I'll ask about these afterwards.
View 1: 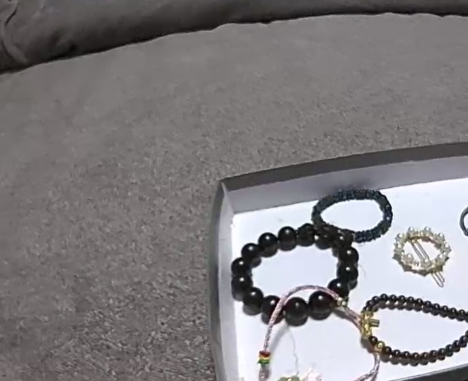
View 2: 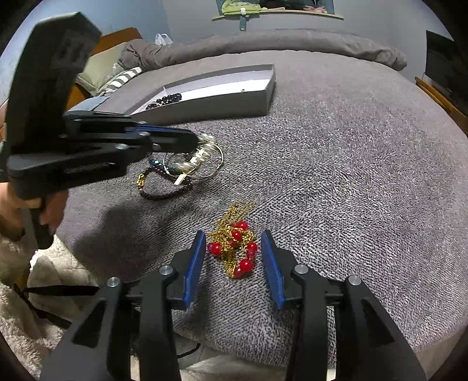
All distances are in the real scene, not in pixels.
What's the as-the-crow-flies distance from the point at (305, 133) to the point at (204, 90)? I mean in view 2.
288 mm
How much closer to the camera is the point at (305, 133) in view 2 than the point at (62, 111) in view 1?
405 mm
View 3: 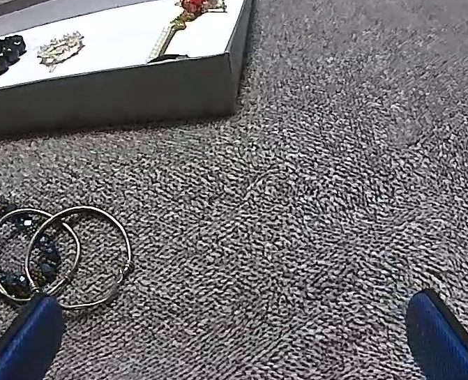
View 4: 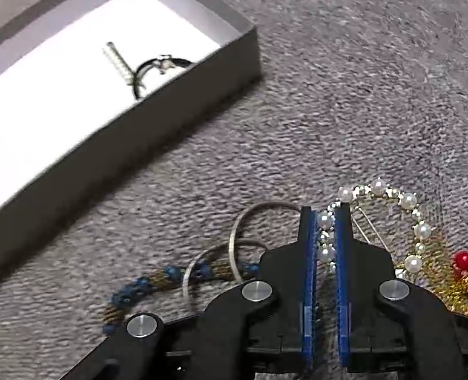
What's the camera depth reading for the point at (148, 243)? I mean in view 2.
154 mm
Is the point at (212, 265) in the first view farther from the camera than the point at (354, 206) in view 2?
Yep
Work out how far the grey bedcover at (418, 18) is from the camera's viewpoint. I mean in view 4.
223 mm
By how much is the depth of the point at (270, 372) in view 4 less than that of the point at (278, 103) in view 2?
157 mm
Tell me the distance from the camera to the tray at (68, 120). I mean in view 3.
224 mm
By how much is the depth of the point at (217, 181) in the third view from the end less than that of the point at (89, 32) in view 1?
603 mm
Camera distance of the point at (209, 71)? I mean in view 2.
506 mm
